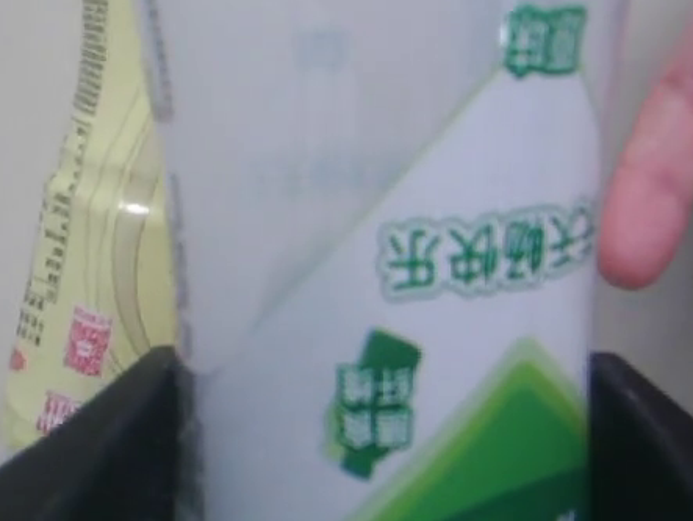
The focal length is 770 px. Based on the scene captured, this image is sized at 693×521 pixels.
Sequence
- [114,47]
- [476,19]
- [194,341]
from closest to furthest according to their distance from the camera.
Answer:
1. [476,19]
2. [194,341]
3. [114,47]

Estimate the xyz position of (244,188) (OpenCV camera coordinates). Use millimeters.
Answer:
(-11, -8, 87)

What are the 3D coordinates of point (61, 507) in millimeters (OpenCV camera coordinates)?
(-27, 23, 77)

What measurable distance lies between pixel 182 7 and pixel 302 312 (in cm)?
3.7

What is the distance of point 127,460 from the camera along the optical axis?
9.3 cm

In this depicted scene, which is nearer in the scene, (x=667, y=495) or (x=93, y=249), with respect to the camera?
(x=667, y=495)

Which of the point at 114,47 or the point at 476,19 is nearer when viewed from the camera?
the point at 476,19

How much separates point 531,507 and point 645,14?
16.4 cm

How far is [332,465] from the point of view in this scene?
3.50 inches

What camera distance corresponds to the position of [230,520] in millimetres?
98

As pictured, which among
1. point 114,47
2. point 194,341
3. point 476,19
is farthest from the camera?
point 114,47

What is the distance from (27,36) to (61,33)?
1.7 cm

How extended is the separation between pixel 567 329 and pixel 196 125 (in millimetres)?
50

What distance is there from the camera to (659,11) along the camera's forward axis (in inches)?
8.17

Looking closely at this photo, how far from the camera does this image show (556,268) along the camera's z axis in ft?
0.293

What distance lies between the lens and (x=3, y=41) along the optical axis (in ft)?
1.016

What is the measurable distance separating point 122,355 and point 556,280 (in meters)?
0.167

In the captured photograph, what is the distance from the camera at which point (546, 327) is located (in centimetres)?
9.0

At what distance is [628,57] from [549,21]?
148mm

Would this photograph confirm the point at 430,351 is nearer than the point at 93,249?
Yes

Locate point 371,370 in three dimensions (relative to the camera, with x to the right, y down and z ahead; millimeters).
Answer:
(3, 12, 86)

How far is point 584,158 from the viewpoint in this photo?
0.293ft

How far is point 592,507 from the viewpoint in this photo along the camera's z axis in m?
0.108
